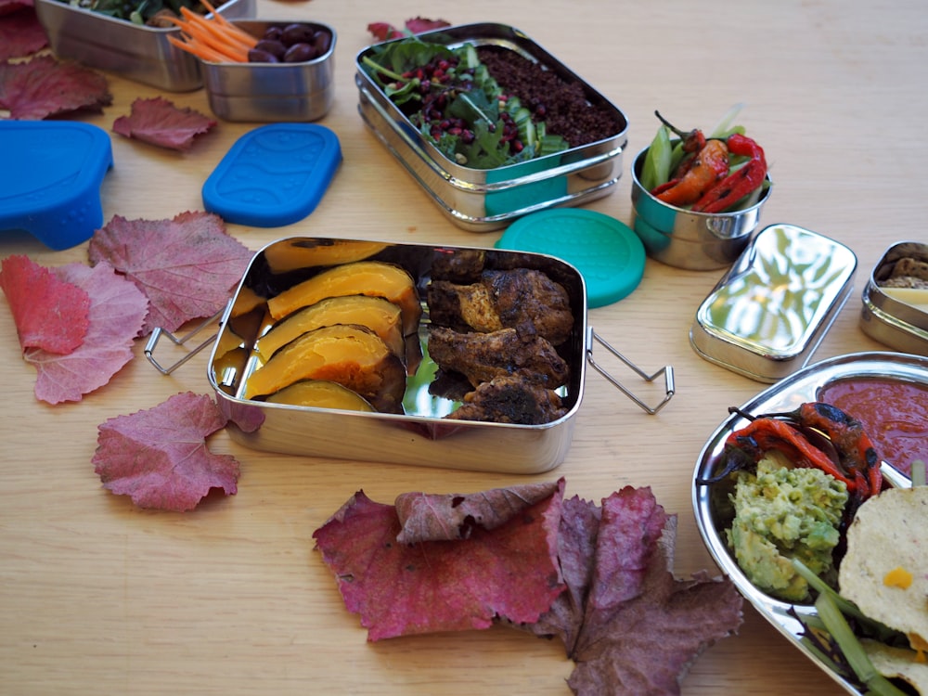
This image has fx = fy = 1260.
- Check whether the roasted squash slice at (x=335, y=365) measures more than 0.044m from side to side.
- no
- Check whether the metal lunch box lid at (x=775, y=303) measures more than 0.1m from side to side.
- no
- The stainless steel lunch box at (x=420, y=405) or the grilled meat piece at (x=504, y=303): which one's larger?
- the stainless steel lunch box
- Which is nearer in depth, the teal silicone lid at (x=583, y=249) or the roasted squash slice at (x=335, y=365)?
- the roasted squash slice
